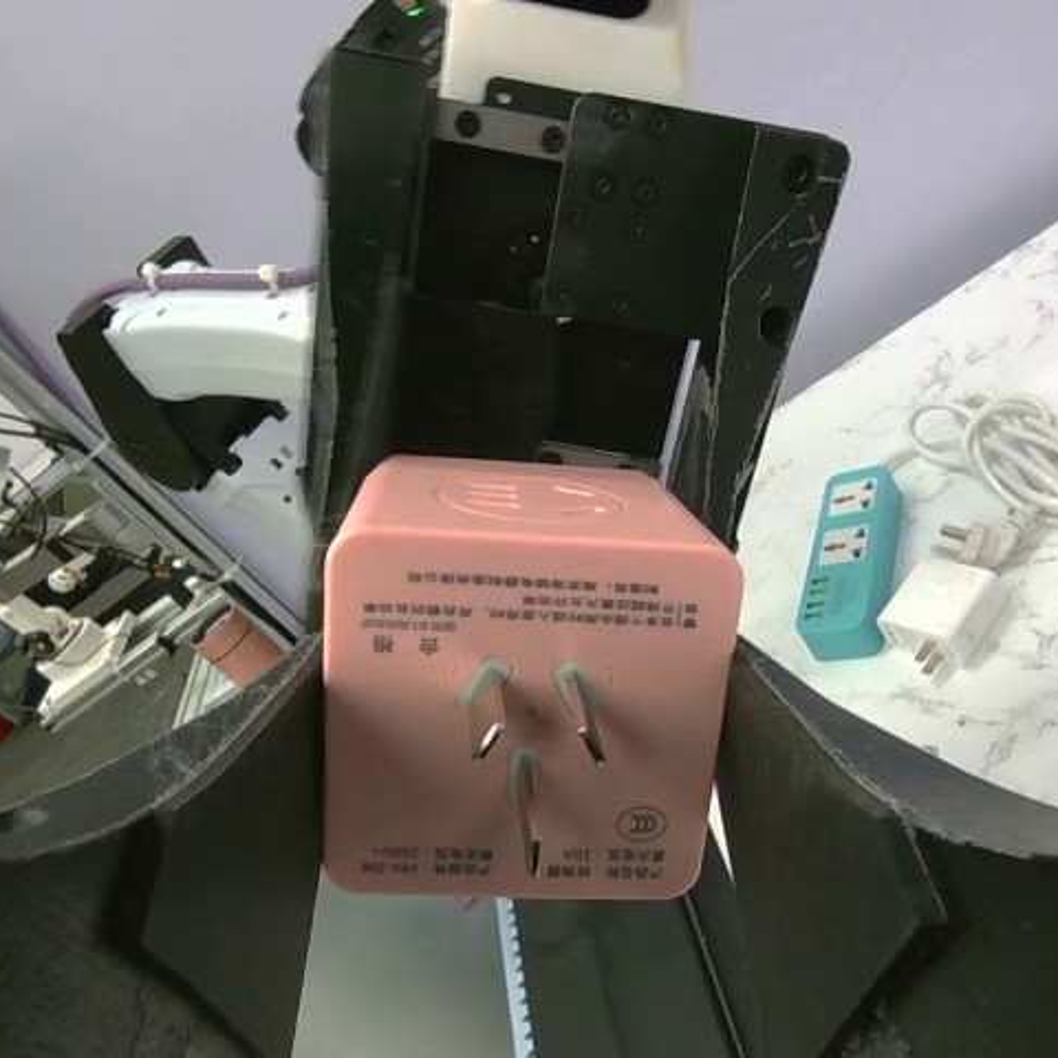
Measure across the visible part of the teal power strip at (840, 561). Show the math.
Real size: about 5.6 cm
Endpoints: (809, 557), (892, 569)
Apparent size = sqrt((892 - 809)^2 + (569 - 557)^2) = 84 px
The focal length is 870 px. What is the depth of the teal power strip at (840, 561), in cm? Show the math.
Depth = focal length * real size / apparent size = 870 * 5.6 / 84 = 58.0 cm
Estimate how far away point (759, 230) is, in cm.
18.4
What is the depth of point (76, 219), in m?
0.724
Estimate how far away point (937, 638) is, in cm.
51.3
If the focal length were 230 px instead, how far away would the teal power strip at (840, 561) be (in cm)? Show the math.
Depth = focal length * real size / apparent size = 230 * 5.6 / 84 = 15.3 cm
